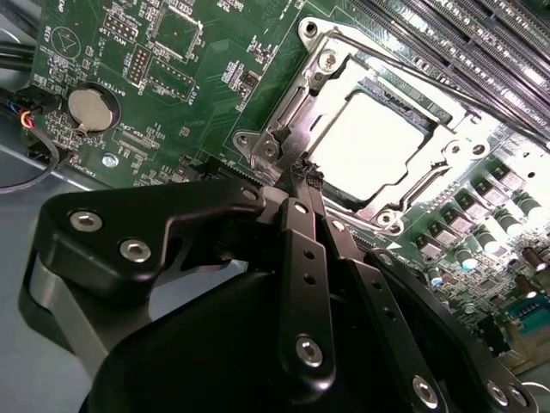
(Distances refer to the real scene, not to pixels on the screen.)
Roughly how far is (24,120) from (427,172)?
0.590ft

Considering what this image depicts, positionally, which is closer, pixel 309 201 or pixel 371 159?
pixel 309 201

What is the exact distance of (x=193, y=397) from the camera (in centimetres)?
5.5

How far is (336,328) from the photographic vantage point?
8.3cm

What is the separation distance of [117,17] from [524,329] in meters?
0.277

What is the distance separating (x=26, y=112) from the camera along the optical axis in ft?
0.463

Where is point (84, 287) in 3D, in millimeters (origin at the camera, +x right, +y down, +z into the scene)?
(-39, 17, 69)

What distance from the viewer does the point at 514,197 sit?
169 mm

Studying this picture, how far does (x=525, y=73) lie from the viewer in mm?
135

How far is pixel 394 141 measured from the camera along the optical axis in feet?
0.490

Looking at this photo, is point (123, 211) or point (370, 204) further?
point (370, 204)

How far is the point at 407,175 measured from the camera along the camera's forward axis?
15.9cm

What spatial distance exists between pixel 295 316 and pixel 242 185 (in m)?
0.056

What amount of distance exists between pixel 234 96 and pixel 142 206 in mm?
84

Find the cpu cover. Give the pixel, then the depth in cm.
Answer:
[288, 113], 14.6 cm

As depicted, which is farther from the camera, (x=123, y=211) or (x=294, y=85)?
(x=294, y=85)

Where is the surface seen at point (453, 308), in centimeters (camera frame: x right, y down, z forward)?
(11.6, 6.7, 21.7)

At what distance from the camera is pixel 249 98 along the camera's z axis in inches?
5.93
